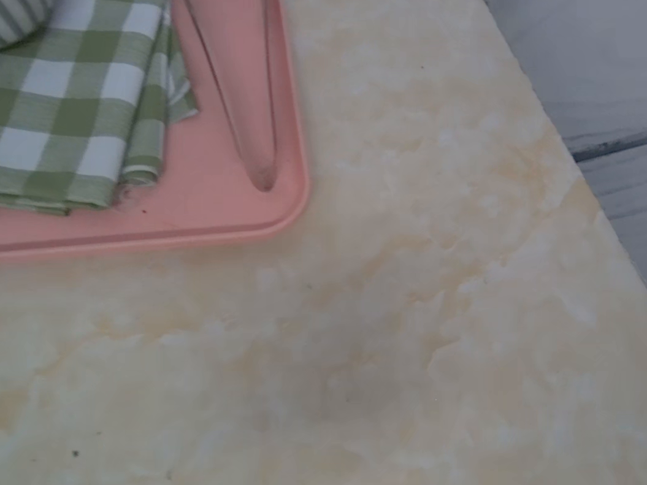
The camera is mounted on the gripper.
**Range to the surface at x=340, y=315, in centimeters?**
around 22.7cm

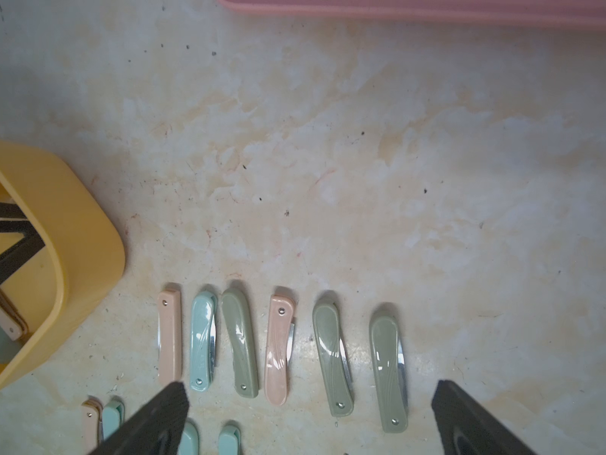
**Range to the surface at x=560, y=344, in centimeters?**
around 17.3cm

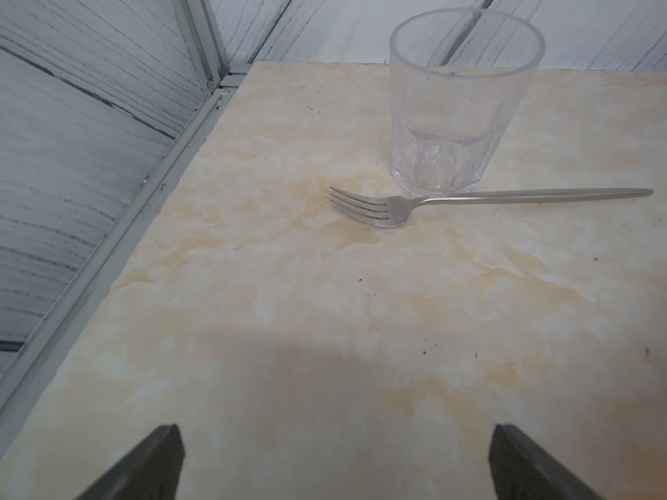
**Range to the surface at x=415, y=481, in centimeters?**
around 15.3cm

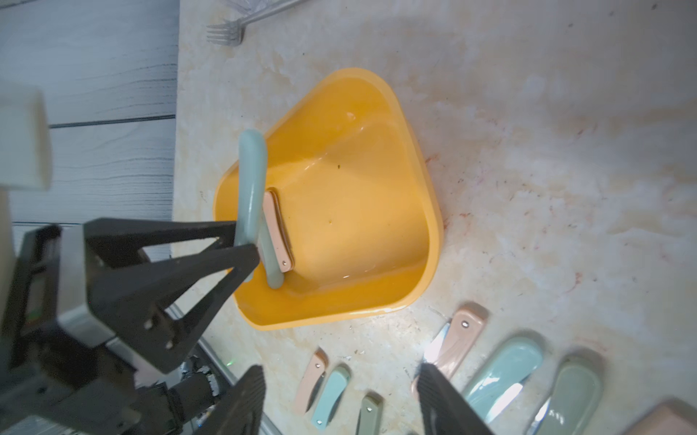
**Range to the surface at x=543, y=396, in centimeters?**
around 17.7cm

